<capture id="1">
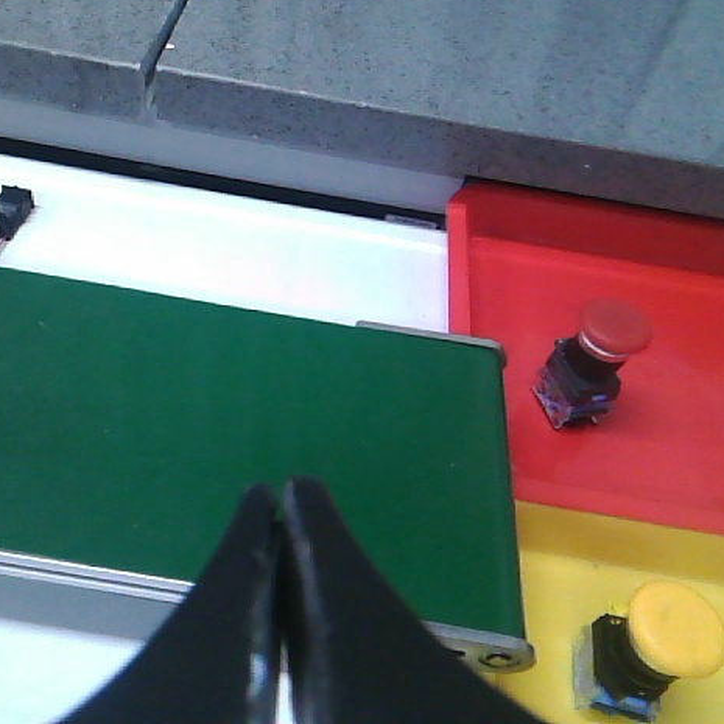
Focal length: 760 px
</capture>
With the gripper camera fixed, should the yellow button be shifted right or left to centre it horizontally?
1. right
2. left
2
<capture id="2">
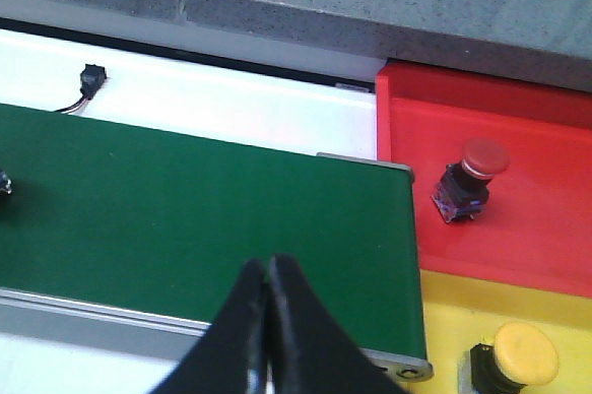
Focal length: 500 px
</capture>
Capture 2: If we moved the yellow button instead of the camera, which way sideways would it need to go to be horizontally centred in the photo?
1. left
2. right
1
